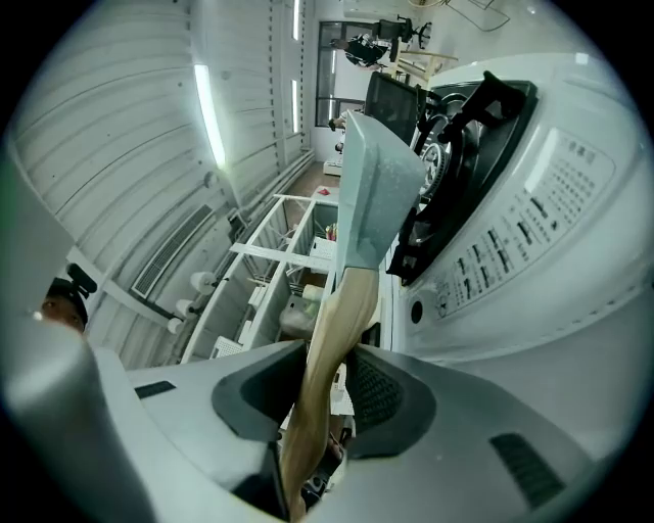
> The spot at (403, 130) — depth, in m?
0.802 meters
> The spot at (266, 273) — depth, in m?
1.867 meters
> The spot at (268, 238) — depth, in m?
1.750 meters
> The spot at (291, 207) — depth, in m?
2.904 meters
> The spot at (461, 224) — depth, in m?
0.094 meters
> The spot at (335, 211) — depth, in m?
1.976 meters
